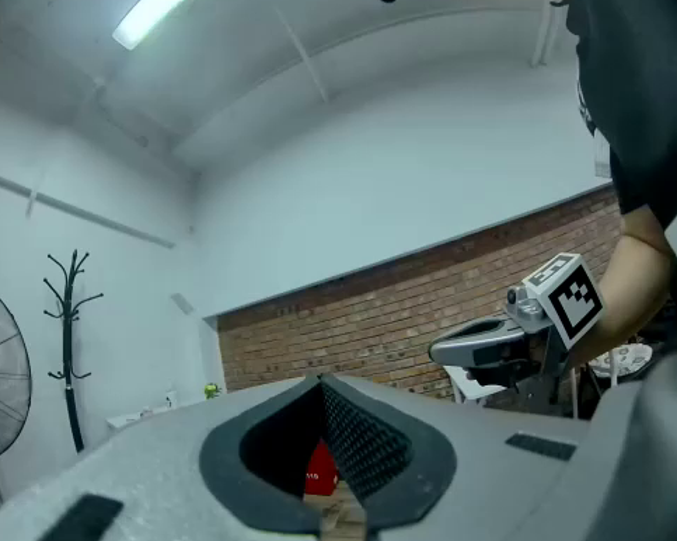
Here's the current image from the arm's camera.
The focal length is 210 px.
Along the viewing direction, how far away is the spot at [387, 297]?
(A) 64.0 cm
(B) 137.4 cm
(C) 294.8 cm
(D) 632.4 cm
(B) 137.4 cm
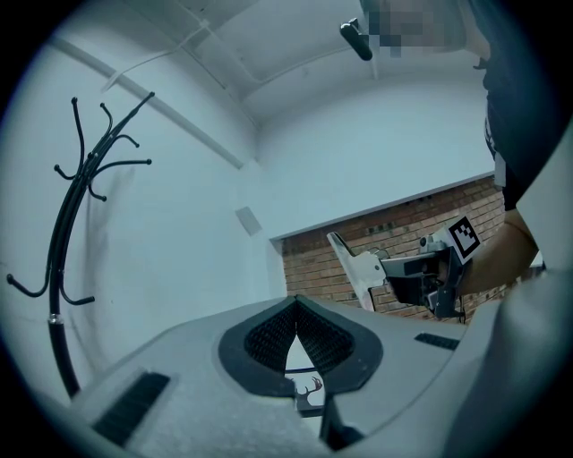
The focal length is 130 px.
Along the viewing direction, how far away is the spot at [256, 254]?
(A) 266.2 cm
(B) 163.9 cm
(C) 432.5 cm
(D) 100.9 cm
(D) 100.9 cm
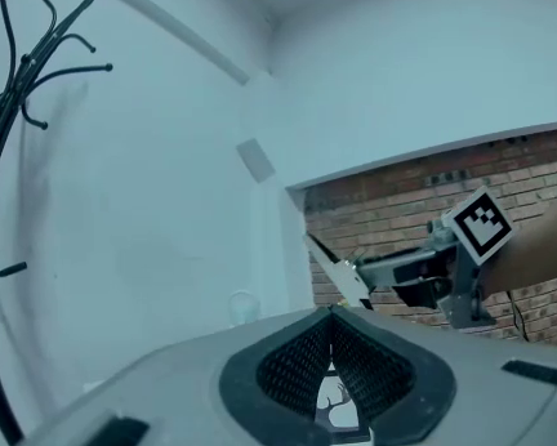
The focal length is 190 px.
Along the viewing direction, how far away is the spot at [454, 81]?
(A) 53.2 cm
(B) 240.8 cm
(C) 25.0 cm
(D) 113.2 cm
(A) 53.2 cm
